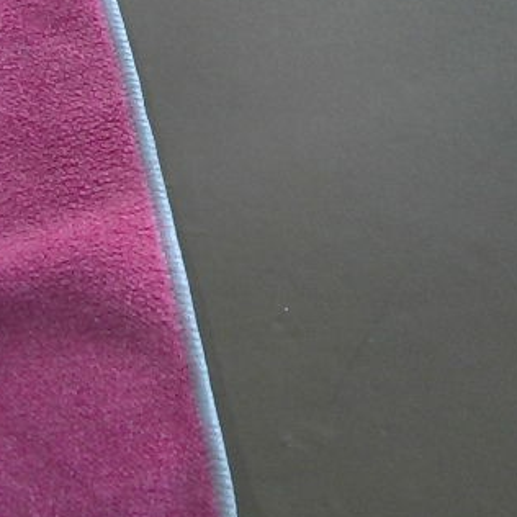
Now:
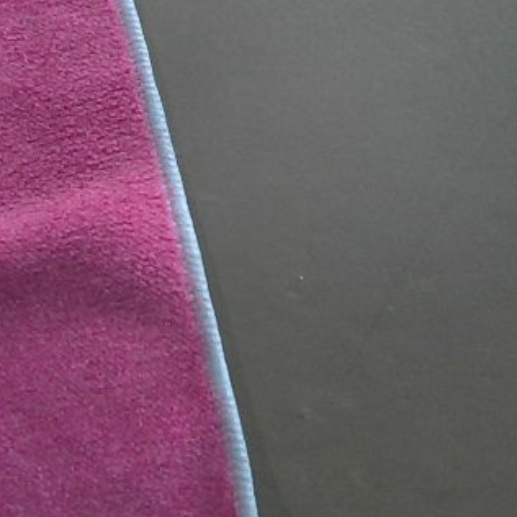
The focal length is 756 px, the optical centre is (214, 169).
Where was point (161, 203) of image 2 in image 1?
[151, 234]
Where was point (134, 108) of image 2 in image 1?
[126, 140]
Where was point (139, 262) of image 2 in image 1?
[129, 292]
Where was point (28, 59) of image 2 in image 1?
[23, 89]
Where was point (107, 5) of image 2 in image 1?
[100, 37]
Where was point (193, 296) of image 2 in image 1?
[181, 326]
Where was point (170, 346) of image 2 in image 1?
[158, 374]
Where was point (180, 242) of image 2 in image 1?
[169, 273]
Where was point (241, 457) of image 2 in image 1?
[225, 483]
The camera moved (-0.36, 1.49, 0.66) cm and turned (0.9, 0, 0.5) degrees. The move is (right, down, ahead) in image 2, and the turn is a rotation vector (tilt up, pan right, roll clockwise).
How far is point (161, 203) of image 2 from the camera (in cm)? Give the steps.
In image 1: (151, 234)
Lens distortion: small
Without the rotation = (151, 234) rotated by (-0.9, 0, -0.5) degrees = (152, 247)
Disparity in y = 247 − 203 = 44 px
Pixels from centre = 247 − 169 = 78 px
Depth = (focal length × move down − pixels from centre × move ahead) ÷ disparity = (756 × 1.49 − 78 × 0.66) ÷ 44 = (1126.44 − 51.48) ÷ 44 = 1074.96 ÷ 44 = 24.4 cm
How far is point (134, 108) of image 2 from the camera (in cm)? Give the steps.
In image 1: (126, 140)
Lens distortion: small
Without the rotation = (126, 140) rotated by (-0.9, 0, -0.5) degrees = (126, 153)
Disparity in y = 153 − 108 = 45 px
Pixels from centre = 153 − 169 = -16 px
Depth = (focal length × move down − pixels from centre × move ahead) ÷ disparity = (756 × 1.49 − (-16) × 0.66) ÷ 45 = (1126.44 − (-10.56)) ÷ 45 = 1137 ÷ 45 = 25.3 cm
